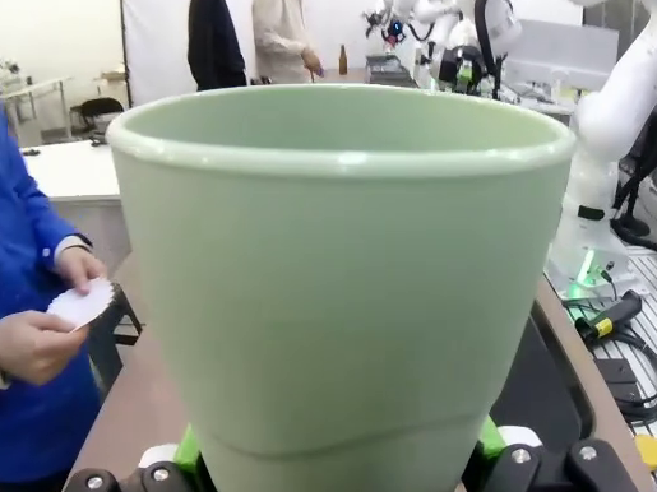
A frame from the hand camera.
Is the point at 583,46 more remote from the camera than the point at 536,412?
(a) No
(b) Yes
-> b
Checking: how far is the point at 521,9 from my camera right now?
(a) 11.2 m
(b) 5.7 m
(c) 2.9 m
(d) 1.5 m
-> c
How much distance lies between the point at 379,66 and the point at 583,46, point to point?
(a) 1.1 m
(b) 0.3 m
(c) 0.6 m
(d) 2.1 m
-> a
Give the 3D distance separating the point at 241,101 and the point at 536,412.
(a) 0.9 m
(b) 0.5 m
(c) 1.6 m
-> b
